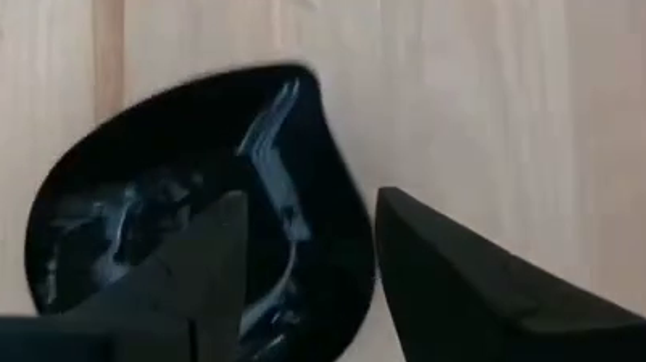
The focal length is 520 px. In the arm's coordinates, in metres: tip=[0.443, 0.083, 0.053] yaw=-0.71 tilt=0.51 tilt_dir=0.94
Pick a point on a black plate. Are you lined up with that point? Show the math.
Black plate: at (227, 134)
Going straight down, the gripper lands at: (301, 206)
Offset right in the picture ≈ -0.021 m
Offset up in the picture ≈ 0.019 m
Picture right, in the arm's axes = (cos(yaw), sin(yaw)) = (cos(-0.71), sin(-0.71)) = (0.758, -0.652)
Picture up, in the arm's axes = (-sin(yaw), cos(yaw)) = (0.652, 0.758)
Move = offset right * picture right + offset up * picture up = -0.021 * (0.758, -0.652) + 0.019 * (0.652, 0.758) = (-0.004, 0.028) m
Goal = tip + move = (0.443, 0.083) + (-0.004, 0.028) = (0.439, 0.111) m
Distance to move = sqrt((-0.004)^2 + 0.028^2) = 0.028 m
Lined up (within 0.02 m)? 0.028 >= 0.02, so no
